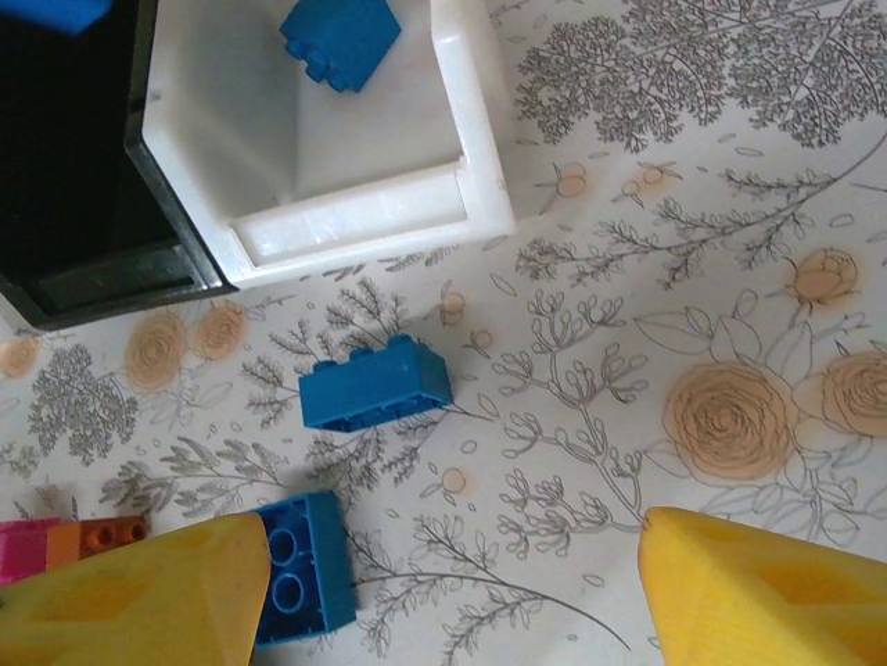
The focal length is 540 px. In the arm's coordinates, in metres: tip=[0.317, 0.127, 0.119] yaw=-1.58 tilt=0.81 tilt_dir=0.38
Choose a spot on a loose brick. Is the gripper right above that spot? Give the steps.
Loose brick: pixel (374, 385)
Where the gripper would land: (563, 518)
Error right in the picture ≈ -0.055 m
Error up in the picture ≈ 0.045 m
Picture right, in the arm's axes = (cos(yaw), sin(yaw)) = (cos(-1.58), sin(-1.58)) = (-0.009, -1.000)
Picture up, in the arm's axes = (-sin(yaw), cos(yaw)) = (1.000, -0.009)
Move = error right · picture right + error up · picture up = -0.055 · (-0.009, -1.000) + 0.045 · (1.000, -0.009) = (0.045, 0.055) m
Target = tip + move = (0.317, 0.127) + (0.045, 0.055) = (0.362, 0.182) m
Length of the move = √(0.045² + 0.055²) = 0.071 m
Lined up (within 0.02 m)? 0.071 ≥ 0.02, so no
